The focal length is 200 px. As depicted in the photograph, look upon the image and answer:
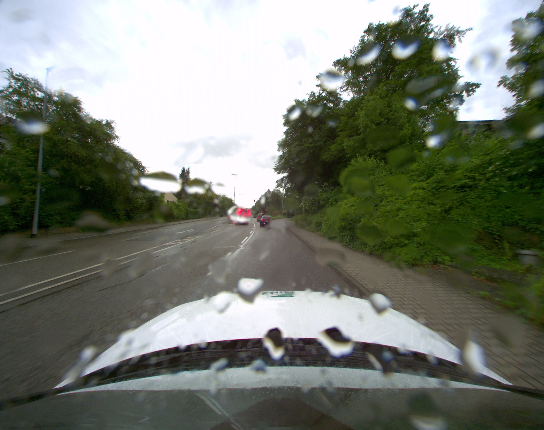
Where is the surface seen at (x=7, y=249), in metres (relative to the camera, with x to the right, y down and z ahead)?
(-12.07, 1.58, 9.15)

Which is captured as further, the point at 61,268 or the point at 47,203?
the point at 47,203

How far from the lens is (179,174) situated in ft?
203

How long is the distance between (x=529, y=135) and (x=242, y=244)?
10.7 m

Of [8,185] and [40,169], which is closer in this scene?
[8,185]

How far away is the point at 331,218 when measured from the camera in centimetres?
1245

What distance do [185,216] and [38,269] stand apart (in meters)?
35.5

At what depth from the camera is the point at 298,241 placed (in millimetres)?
11745

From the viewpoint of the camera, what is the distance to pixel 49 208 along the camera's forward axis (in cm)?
1256

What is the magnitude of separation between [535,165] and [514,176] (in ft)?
1.54

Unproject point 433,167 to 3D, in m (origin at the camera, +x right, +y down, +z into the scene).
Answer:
(6.27, -1.81, 8.06)

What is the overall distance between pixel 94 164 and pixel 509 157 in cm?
2352

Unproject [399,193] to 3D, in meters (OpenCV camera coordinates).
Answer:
(4.78, -0.76, 7.86)

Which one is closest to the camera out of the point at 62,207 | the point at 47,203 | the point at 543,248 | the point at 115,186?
the point at 543,248

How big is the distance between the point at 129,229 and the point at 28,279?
16156mm

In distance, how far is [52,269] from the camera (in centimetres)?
601

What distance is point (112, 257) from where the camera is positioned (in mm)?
7544

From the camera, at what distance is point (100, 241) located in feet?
39.0

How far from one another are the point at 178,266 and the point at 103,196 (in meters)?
18.4

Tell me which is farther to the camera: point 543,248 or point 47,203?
point 47,203

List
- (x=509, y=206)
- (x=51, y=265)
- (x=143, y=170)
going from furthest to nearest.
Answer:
(x=143, y=170) → (x=51, y=265) → (x=509, y=206)

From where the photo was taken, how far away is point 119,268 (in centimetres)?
597

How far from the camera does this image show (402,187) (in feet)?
28.0
